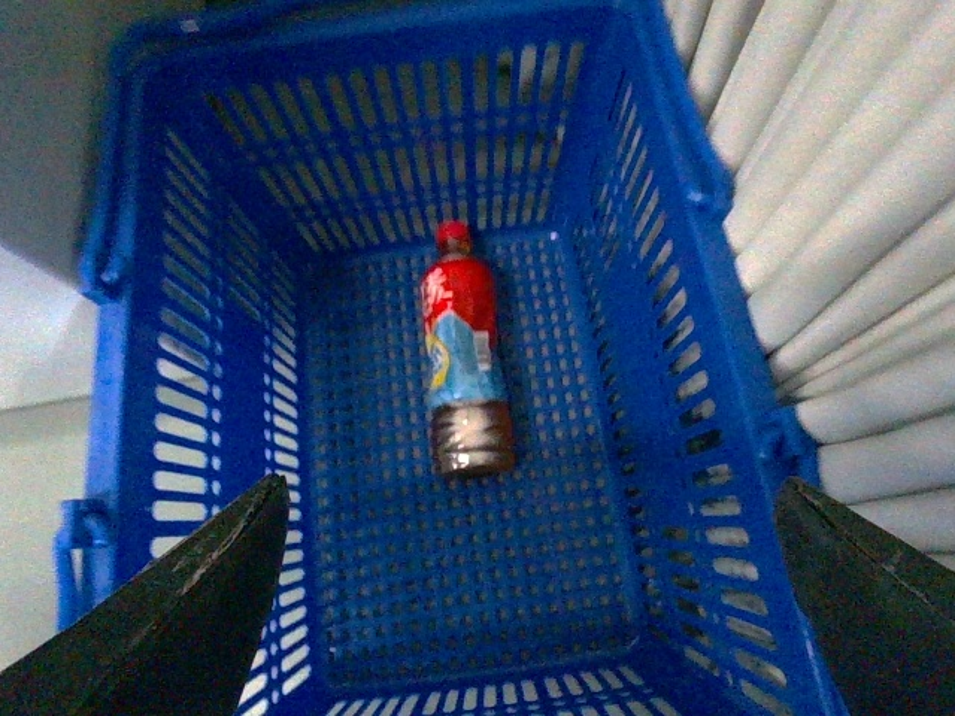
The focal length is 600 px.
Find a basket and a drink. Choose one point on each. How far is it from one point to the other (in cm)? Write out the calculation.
Basket: pixel (290, 149), depth ≈ 42.4 cm
Drink: pixel (472, 431), depth ≈ 46.4 cm
Difference in the image plane ≈ 24.4 cm
Depth difference = 46.4 - 42.4 = 4.0 cm
Total distance = sqrt(difference in the image plane^2 + depth difference^2) = sqrt(24.4^2 + 4.0^2) = 24.7 cm
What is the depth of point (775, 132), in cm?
25.7
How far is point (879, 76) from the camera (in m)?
0.199
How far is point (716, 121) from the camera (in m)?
0.304
